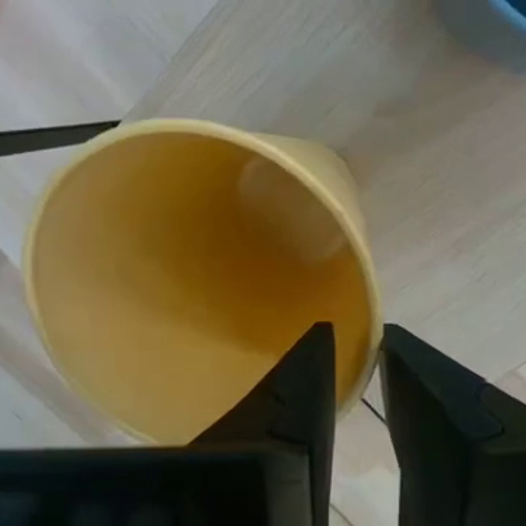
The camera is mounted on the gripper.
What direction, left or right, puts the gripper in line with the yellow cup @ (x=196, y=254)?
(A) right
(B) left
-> B
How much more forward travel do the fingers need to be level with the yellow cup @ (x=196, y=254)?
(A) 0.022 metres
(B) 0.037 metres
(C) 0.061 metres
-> C
